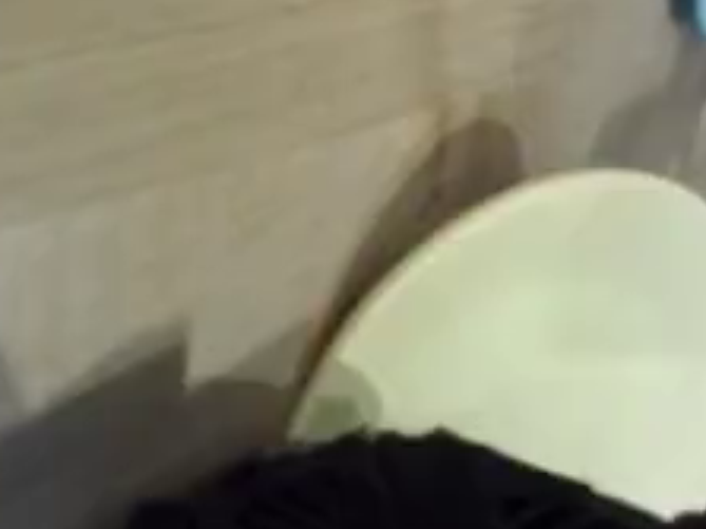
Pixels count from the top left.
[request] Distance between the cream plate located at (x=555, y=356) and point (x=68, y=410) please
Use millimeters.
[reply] Roughly 106 millimeters in a straight line.
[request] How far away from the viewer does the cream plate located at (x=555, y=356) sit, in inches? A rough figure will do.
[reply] Roughly 9 inches.
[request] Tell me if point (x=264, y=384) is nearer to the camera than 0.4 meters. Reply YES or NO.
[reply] YES
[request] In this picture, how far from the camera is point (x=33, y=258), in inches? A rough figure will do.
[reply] 5 inches, roughly.
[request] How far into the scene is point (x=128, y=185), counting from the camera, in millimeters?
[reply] Around 135 millimeters.
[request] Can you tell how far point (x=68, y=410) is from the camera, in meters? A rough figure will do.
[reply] I'd estimate 0.14 meters.
